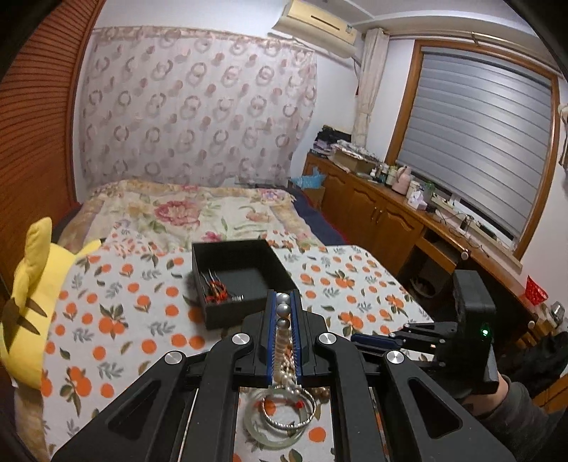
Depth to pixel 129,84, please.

Depth: 1.14 metres.

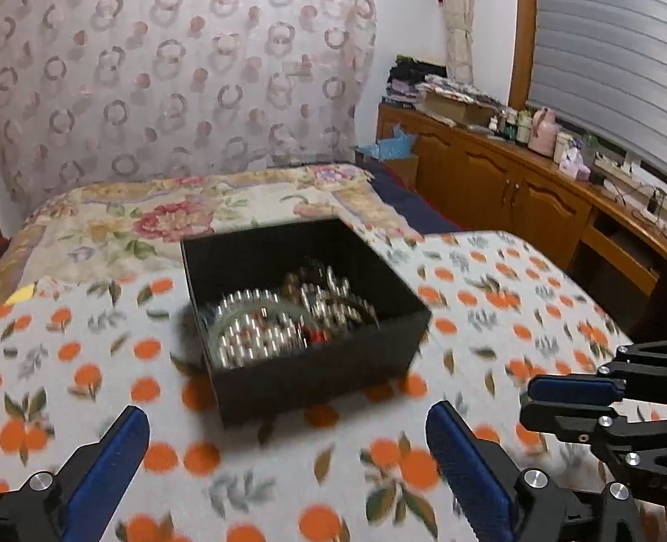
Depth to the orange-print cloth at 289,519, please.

Depth: 0.14 metres.

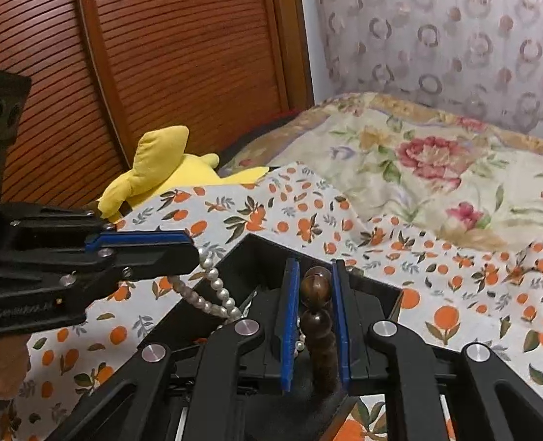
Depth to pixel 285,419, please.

Depth: 0.17 metres.

